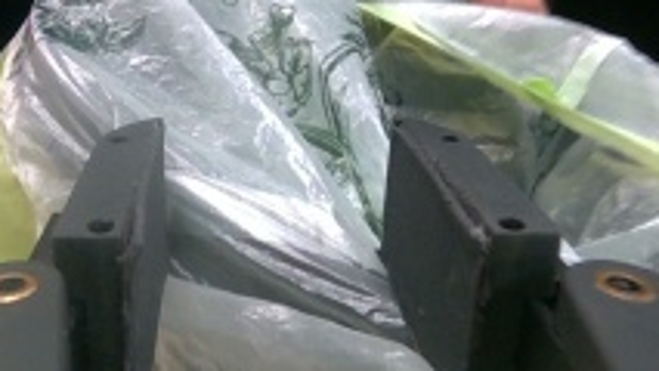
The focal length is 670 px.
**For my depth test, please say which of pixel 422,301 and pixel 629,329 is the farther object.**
My answer is pixel 422,301.

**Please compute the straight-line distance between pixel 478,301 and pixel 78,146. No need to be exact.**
Estimated: 10 cm.

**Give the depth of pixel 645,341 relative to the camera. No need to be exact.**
Looks like 7 cm.

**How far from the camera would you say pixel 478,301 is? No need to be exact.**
Depth: 9 cm.

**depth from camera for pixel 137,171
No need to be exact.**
9 cm or so.

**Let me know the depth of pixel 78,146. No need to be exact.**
Around 15 cm.

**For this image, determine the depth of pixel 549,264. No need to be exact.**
Around 8 cm.

